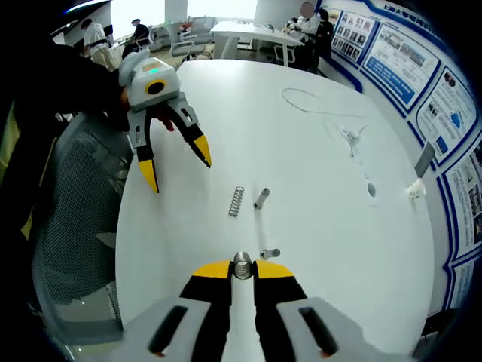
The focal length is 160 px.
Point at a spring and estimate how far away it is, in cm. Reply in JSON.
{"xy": [236, 200], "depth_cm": 27.3}
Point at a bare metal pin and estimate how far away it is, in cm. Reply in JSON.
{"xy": [258, 205], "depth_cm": 26.1}
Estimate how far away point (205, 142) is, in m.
0.22
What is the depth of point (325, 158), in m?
0.35
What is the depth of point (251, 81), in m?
0.48
